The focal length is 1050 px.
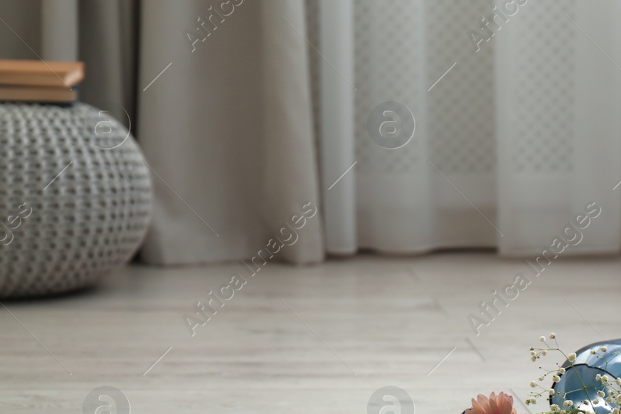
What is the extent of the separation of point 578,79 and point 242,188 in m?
0.74

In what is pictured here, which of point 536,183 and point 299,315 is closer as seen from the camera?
point 299,315

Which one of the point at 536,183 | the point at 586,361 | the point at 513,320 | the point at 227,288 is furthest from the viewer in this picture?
the point at 536,183

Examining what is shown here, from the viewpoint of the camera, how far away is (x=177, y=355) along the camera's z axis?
1.39m

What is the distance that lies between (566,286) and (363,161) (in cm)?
58

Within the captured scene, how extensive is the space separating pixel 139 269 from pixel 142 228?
0.95ft

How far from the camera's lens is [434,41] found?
2334 mm

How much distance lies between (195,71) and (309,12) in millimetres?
282

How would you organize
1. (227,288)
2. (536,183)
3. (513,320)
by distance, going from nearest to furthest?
(513,320)
(227,288)
(536,183)

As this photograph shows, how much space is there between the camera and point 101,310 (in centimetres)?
172

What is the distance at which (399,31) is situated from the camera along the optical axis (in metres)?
2.29

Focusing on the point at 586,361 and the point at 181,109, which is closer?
the point at 586,361

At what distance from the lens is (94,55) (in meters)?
2.23

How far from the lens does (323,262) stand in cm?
224

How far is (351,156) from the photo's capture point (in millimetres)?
2243

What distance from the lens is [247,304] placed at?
1777 mm

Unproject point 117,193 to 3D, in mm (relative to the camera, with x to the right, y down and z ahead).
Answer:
(-328, -23, 1779)

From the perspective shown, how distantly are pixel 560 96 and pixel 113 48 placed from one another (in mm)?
953

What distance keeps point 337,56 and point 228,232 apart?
436 millimetres

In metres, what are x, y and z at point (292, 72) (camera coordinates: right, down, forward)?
(-0.04, -0.27, 2.16)

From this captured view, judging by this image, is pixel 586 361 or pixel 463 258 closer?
pixel 586 361

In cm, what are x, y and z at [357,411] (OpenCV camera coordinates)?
(5, 22, 113)

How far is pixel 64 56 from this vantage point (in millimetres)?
2095
